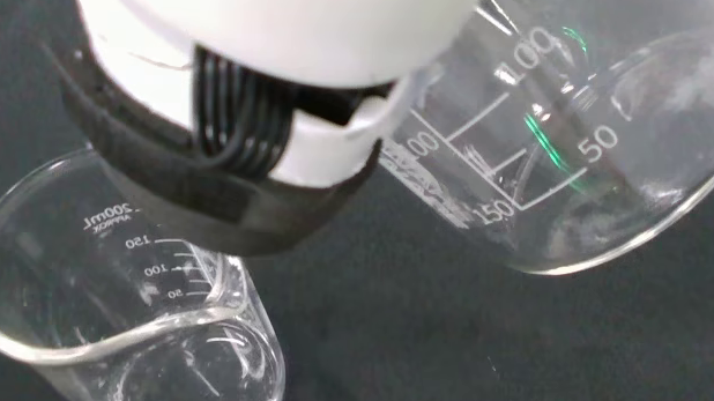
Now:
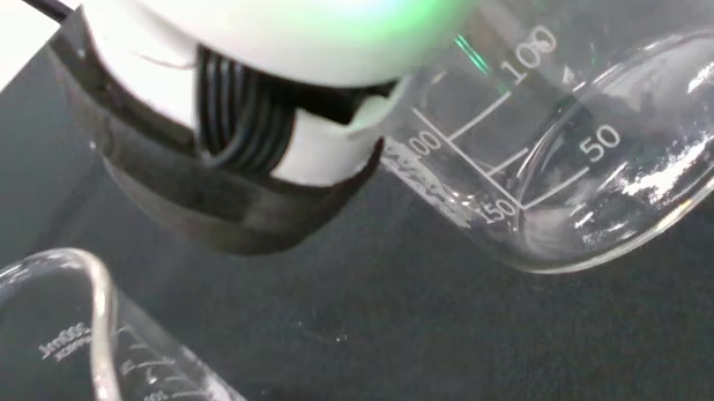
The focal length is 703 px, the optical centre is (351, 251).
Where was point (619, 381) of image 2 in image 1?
[510, 296]
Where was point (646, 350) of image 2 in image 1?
[529, 276]
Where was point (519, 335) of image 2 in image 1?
[438, 256]
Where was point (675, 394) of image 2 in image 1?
[547, 308]
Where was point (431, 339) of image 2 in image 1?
[367, 250]
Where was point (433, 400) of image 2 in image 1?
[371, 297]
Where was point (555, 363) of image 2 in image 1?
[464, 279]
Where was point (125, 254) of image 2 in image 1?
[39, 130]
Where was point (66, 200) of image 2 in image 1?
out of view
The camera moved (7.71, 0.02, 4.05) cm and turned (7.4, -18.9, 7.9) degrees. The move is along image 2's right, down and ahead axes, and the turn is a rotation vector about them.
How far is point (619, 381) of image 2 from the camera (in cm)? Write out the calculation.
In image 1: (510, 296)
Lens distortion: small
With the camera's turn undone = (510, 296) rotated by (-7.4, 18.9, -7.9) degrees = (802, 359)
Shift in x = 802 - 619 = 183 px
Pixels from centre = 802 - 351 = 451 px
Depth = (focal length · move right - pixels from centre · move ahead) / shift = (703 · 7.71 - 451 · 4.05) / 183 = (5420.13 - 1826.55) / 183 = 3593.58 / 183 = 19.6 cm
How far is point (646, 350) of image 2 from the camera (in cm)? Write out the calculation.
In image 1: (529, 276)
Lens distortion: small
With the camera's turn undone = (529, 276) rotated by (-7.4, 18.9, -7.9) degrees = (822, 333)
Shift in x = 822 - 646 = 176 px
Pixels from centre = 822 - 351 = 471 px
Depth = (focal length · move right - pixels from centre · move ahead) / shift = (703 · 7.71 - 471 · 4.05) / 176 = (5420.13 - 1907.55) / 176 = 3512.58 / 176 = 20.0 cm
